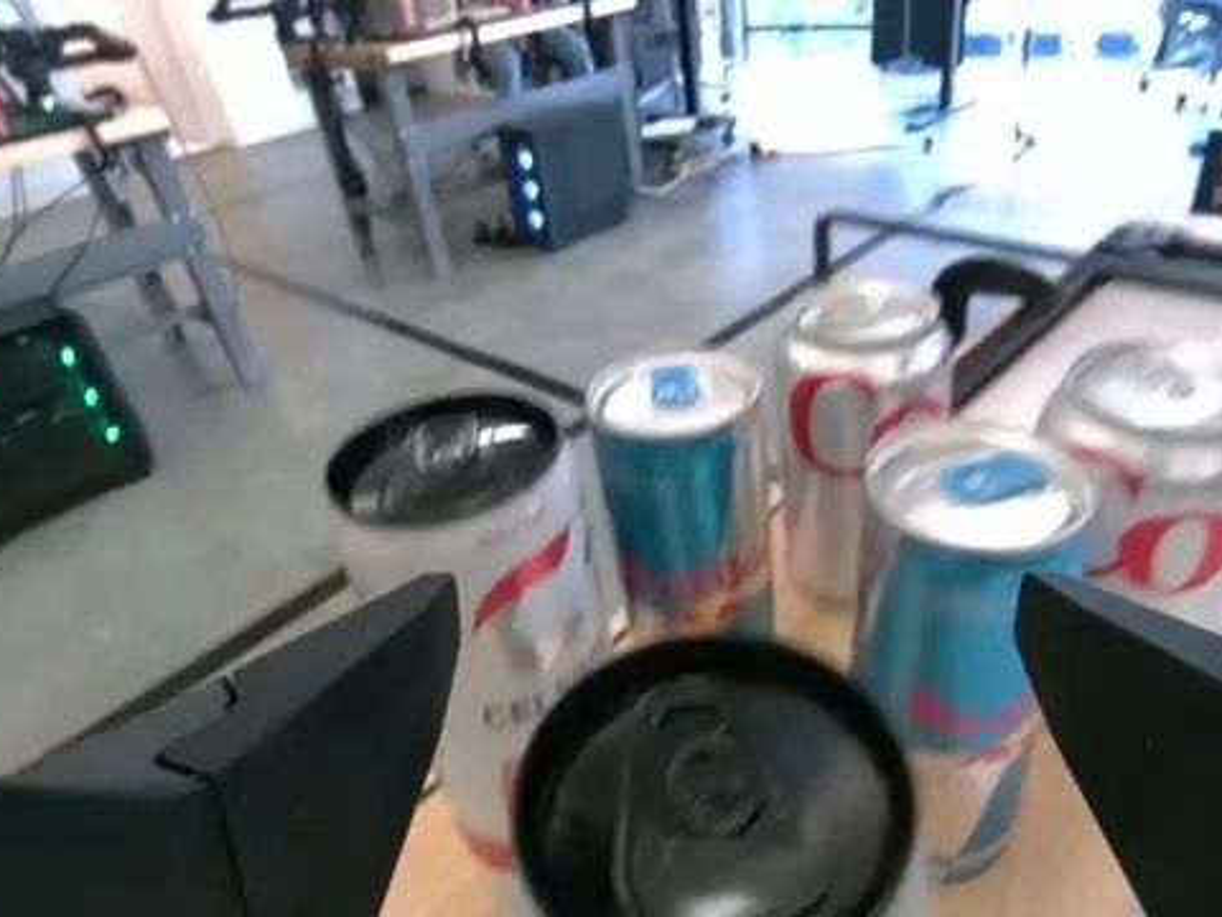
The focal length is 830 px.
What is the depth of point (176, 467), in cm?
236.8
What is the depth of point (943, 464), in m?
0.199
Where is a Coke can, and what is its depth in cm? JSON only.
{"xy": [1159, 416], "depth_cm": 22.7}
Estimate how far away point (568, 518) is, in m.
0.188
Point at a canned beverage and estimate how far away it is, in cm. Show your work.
Location: (673, 403)
Opposite edges: (604, 498), (764, 490)
Span in the image = sqrt((764 - 604)^2 + (498 - 490)^2) = 160 px
Actual span ≈ 4.8 cm
Depth = focal length * actual span / span in the image = 830 * 4.8 / 160 = 24.9 cm
